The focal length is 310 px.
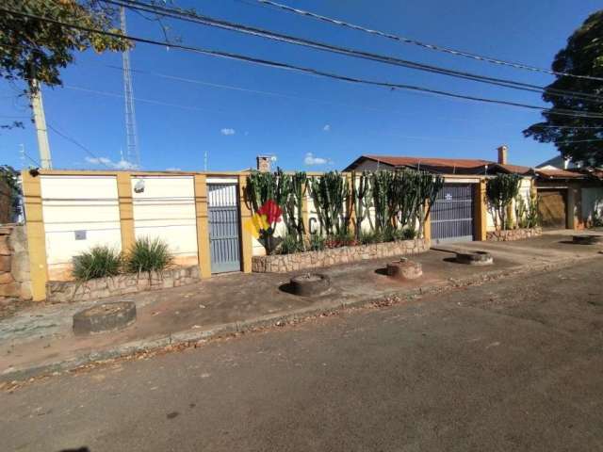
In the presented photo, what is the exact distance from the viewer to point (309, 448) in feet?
7.54

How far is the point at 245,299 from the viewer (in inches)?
243

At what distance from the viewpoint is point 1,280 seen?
6.67 metres

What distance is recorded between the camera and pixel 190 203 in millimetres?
8344

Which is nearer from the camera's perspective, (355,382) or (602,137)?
(355,382)

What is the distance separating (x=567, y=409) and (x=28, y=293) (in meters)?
9.31

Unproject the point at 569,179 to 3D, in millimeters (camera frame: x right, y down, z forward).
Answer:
(14222, -2474, 16297)

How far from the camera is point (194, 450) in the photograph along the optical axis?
7.68ft

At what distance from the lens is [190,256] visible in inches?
329

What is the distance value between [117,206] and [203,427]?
6.64 metres

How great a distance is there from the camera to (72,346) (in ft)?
14.4

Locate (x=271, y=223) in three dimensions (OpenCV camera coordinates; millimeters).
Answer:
(-892, -71, 9234)

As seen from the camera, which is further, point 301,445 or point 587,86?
point 587,86

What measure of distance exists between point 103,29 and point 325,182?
6536mm

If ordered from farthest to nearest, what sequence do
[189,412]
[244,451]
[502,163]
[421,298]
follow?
[502,163]
[421,298]
[189,412]
[244,451]

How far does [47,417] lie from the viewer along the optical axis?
2914 mm

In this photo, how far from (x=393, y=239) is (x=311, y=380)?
27.0 feet

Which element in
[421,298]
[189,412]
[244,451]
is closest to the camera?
[244,451]

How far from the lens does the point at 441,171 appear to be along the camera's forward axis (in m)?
21.1

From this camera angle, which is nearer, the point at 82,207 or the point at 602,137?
the point at 82,207

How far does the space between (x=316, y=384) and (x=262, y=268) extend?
5703 millimetres

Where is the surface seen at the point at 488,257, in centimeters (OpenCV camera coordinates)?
(523, 88, 859)

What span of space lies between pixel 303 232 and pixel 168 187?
4.09 meters
